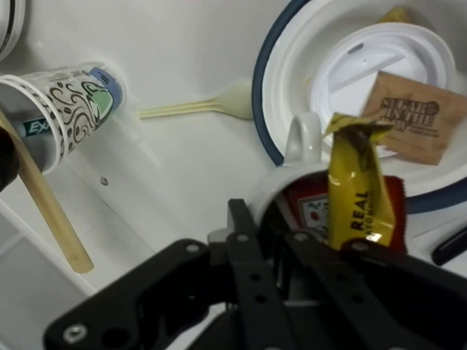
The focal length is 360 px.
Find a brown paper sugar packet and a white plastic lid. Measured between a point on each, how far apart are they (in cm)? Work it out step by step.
Brown paper sugar packet: pixel (418, 116), depth ≈ 25.0 cm
White plastic lid: pixel (401, 54), depth ≈ 24.7 cm
Offset across the image ≈ 4.5 cm
Depth offset = 25.0 − 24.7 = 0.3 cm
Total distance = √(offset across the image² + depth offset²) = √(4.5² + 0.3²) = 4.5 cm
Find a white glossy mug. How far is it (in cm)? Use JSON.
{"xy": [272, 183], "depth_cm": 16.2}
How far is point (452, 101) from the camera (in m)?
0.239
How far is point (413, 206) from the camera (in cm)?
25.4
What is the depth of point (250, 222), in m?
0.142
